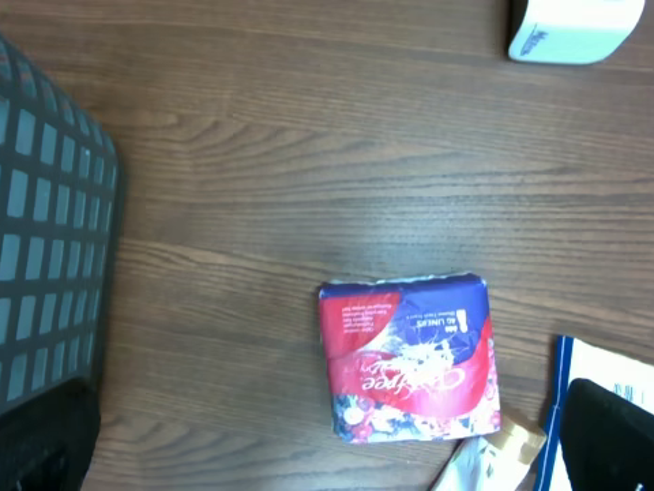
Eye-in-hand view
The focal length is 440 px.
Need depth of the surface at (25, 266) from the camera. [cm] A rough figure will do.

26

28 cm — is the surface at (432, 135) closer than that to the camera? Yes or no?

No.

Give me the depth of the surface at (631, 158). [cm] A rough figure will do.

40

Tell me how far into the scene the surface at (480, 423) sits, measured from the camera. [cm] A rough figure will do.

34

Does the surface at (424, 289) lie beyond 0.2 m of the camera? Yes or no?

Yes.

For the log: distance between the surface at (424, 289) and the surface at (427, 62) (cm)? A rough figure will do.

22

